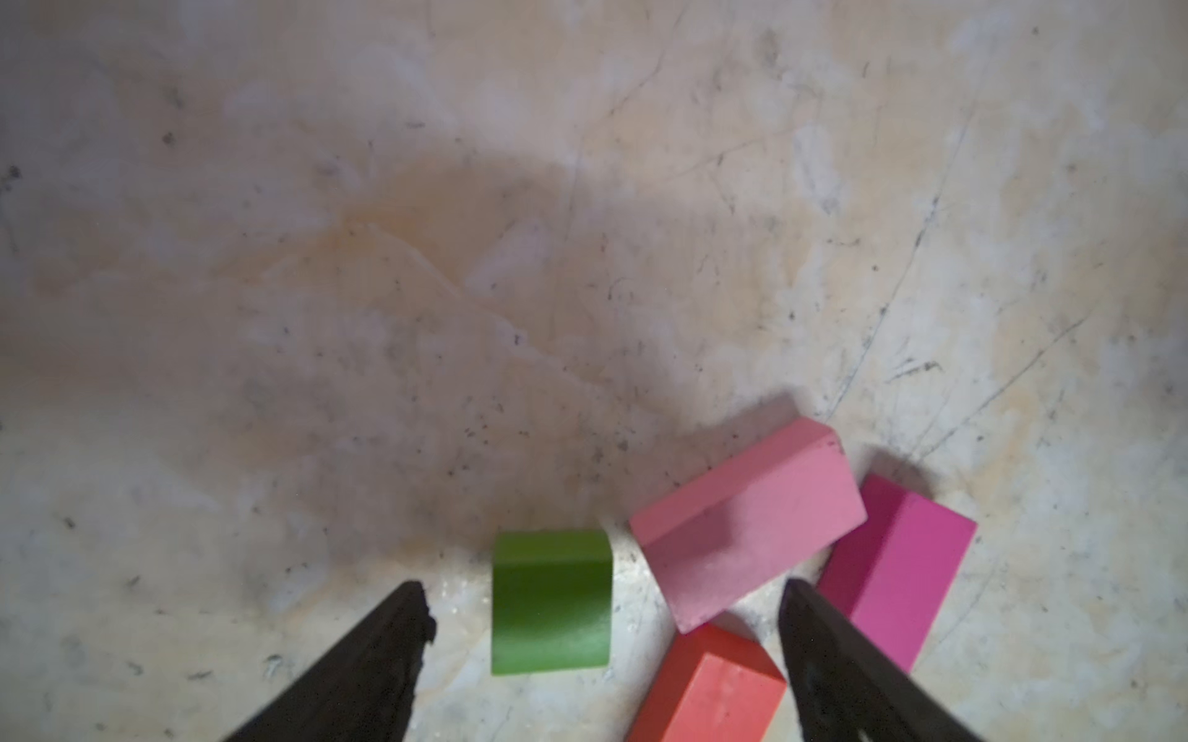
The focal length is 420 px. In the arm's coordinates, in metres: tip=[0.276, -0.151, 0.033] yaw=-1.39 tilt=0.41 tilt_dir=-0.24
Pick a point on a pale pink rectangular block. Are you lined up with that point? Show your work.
Pale pink rectangular block: pixel (773, 506)
Spot straight below the gripper: (591, 576)
Offset right in the image: about 0.048 m
Offset up in the image: about 0.015 m
Image right, in the arm's axes = (cos(yaw), sin(yaw)) = (cos(-1.39), sin(-1.39)) = (0.180, -0.984)
Image up, in the arm's axes = (-sin(yaw), cos(yaw)) = (0.984, 0.180)
Move = offset right * image right + offset up * image up = 0.048 * (0.180, -0.984) + 0.015 * (0.984, 0.180) = (0.023, -0.045) m
Goal = tip + move = (0.276, -0.151) + (0.023, -0.045) = (0.299, -0.196) m
Length of the move = sqrt(0.023^2 + (-0.045)^2) = 0.051 m
Lined up (within 0.02 m)? 0.051 >= 0.02, so no
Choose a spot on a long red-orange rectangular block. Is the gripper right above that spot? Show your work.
Long red-orange rectangular block: pixel (719, 686)
Spot straight below the gripper: (591, 576)
Offset right in the image: about 0.035 m
Offset up in the image: about -0.034 m
Image right, in the arm's axes = (cos(yaw), sin(yaw)) = (cos(-1.39), sin(-1.39)) = (0.180, -0.984)
Image up, in the arm's axes = (-sin(yaw), cos(yaw)) = (0.984, 0.180)
Move = offset right * image right + offset up * image up = 0.035 * (0.180, -0.984) + (-0.034) * (0.984, 0.180) = (-0.027, -0.041) m
Goal = tip + move = (0.276, -0.151) + (-0.027, -0.041) = (0.249, -0.192) m
Length of the move = sqrt((-0.027)^2 + (-0.041)^2) = 0.049 m
Lined up (within 0.02 m)? 0.049 >= 0.02, so no
